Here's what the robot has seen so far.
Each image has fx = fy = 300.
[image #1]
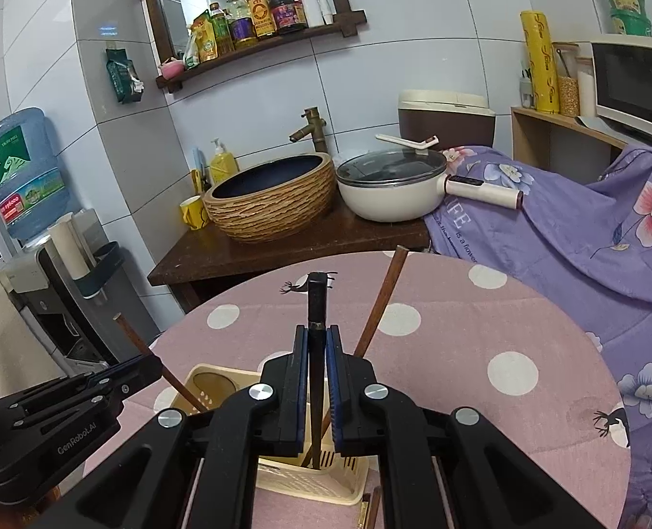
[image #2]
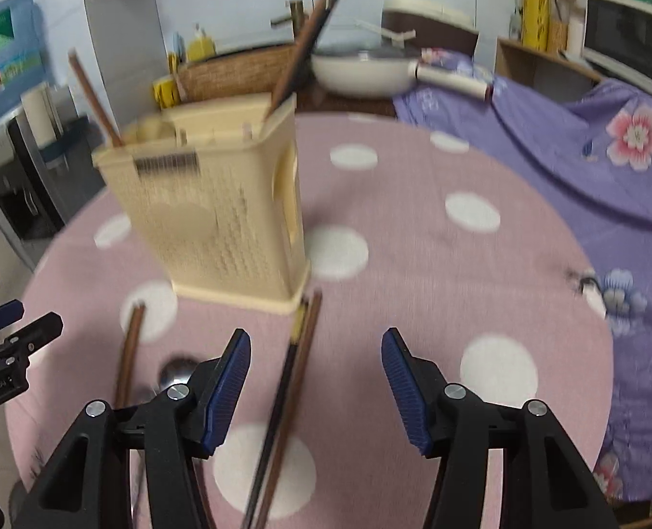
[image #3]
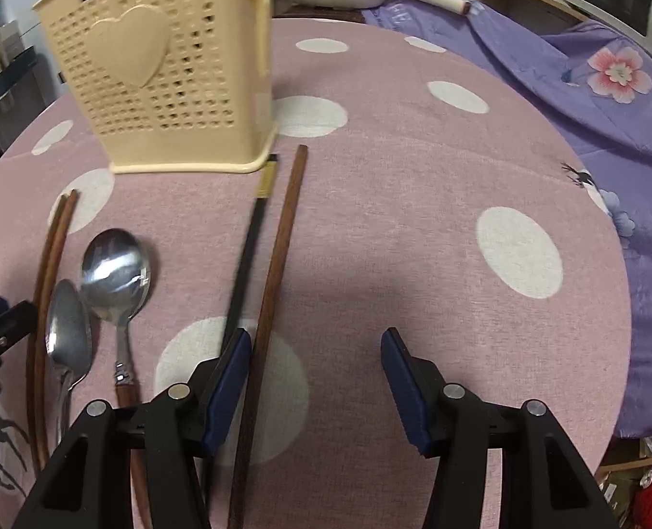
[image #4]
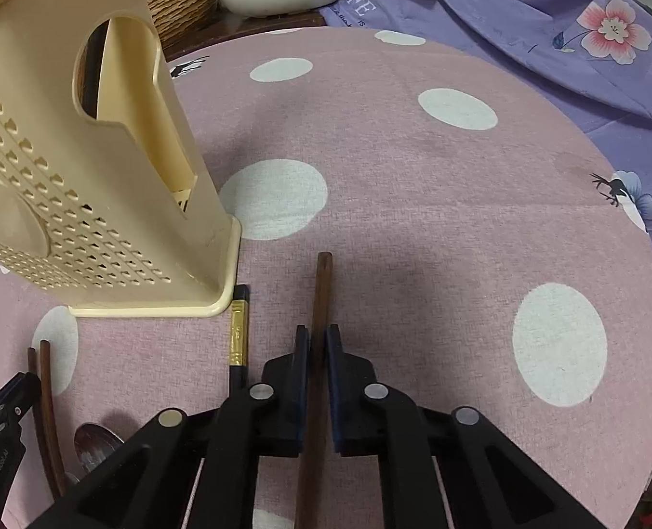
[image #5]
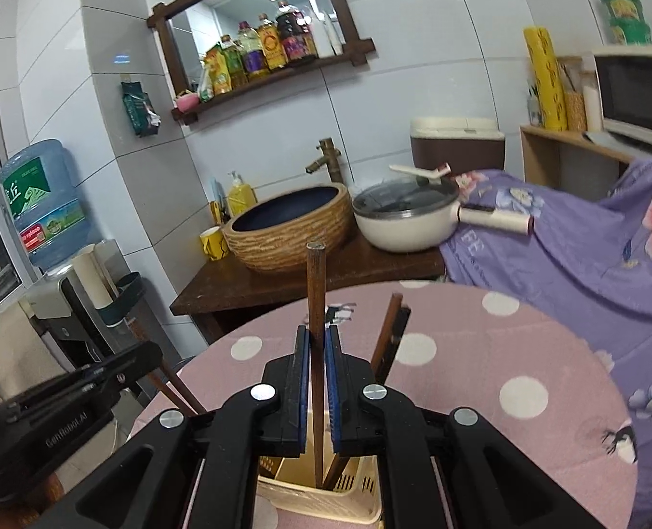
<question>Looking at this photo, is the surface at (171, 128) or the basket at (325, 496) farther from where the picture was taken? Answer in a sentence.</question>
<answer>Of the two, the surface at (171, 128) and the basket at (325, 496), the farther is the surface at (171, 128).</answer>
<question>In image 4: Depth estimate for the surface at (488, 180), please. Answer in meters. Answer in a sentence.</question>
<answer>The range from the camera to the surface at (488, 180) is 0.170 m.</answer>
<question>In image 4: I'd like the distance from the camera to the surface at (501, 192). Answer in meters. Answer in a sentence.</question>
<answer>The distance between the lens and the surface at (501, 192) is 0.165 m.</answer>
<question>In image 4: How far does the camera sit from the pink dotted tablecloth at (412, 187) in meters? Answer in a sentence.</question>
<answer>The estimated depth of the pink dotted tablecloth at (412, 187) from the camera is 0.171 m.</answer>
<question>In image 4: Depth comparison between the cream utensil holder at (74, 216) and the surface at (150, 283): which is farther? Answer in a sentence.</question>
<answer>From the camera's viewpoint, the farther of the cream utensil holder at (74, 216) and the surface at (150, 283) is the surface at (150, 283).</answer>
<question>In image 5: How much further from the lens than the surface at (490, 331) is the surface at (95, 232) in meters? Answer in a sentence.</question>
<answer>The surface at (95, 232) is more remote from the camera than the surface at (490, 331) by 0.368 m.</answer>
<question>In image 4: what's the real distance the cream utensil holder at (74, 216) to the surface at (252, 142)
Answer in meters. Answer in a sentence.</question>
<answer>The segment joining the cream utensil holder at (74, 216) and the surface at (252, 142) has a length of 0.163 m.</answer>
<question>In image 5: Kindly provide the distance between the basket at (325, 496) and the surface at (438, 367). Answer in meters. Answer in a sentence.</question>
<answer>The segment joining the basket at (325, 496) and the surface at (438, 367) has a length of 0.291 m.</answer>
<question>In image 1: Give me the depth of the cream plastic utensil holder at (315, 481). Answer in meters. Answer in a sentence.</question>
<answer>Measured from the camera, the cream plastic utensil holder at (315, 481) is 0.166 m away.</answer>
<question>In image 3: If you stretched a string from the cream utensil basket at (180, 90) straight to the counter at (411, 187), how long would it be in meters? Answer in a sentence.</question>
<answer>As the crow flies, the cream utensil basket at (180, 90) to the counter at (411, 187) is 0.152 m.</answer>
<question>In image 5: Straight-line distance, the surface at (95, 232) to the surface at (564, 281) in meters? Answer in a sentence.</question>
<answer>As the crow flies, the surface at (95, 232) to the surface at (564, 281) is 1.346 m.</answer>
